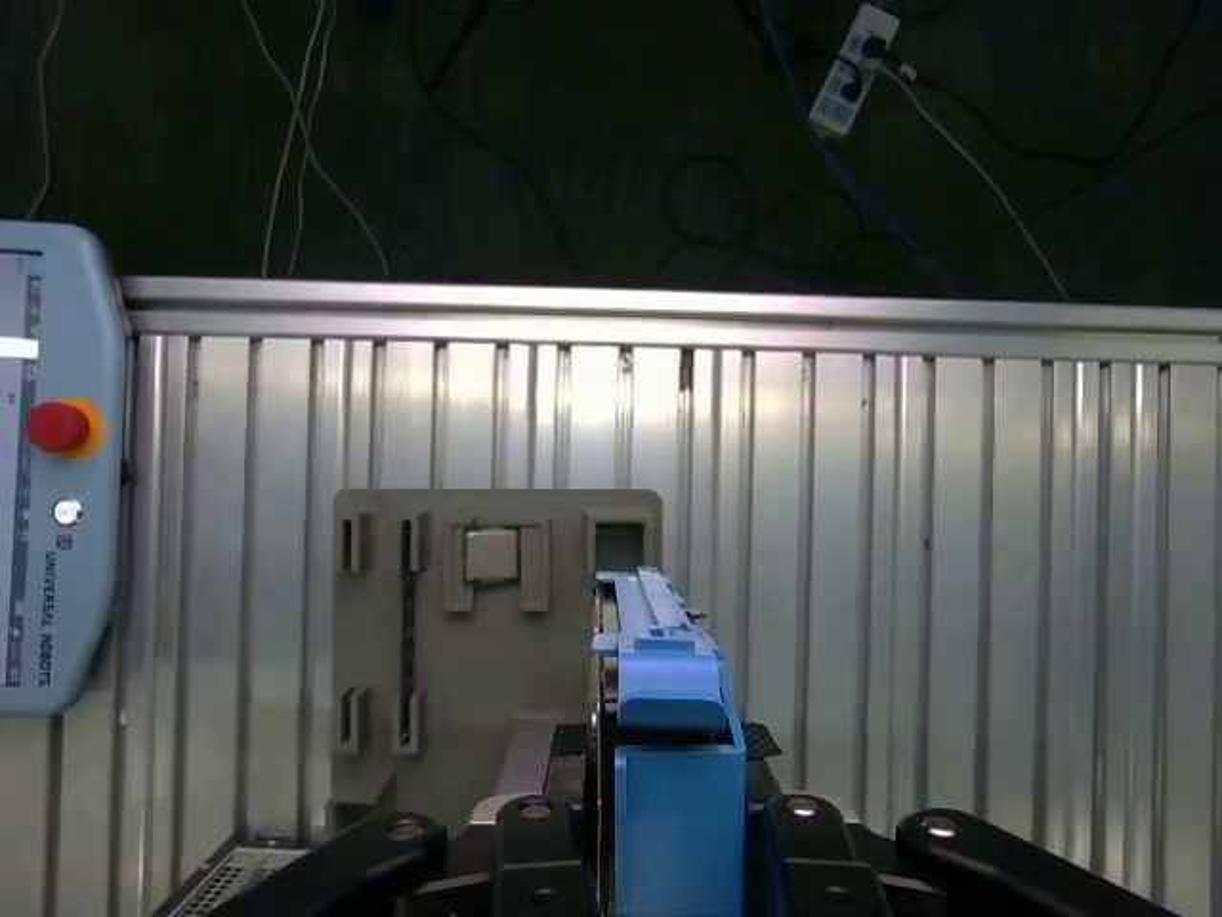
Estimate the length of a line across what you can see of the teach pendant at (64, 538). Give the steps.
True span: about 29.2 cm
Edges: (64, 226), (64, 709)
Apparent span = 709 - 226 = 483 px
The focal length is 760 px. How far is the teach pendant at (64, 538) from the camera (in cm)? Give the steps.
Depth = focal length * true span / apparent span = 760 * 29.2 / 483 = 45.9 cm
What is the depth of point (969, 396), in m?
0.500
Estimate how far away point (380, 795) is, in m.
0.450
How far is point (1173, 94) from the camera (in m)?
1.370
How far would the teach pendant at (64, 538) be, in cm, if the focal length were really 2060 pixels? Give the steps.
Depth = focal length * true span / apparent span = 2060 * 29.2 / 483 = 124.5 cm
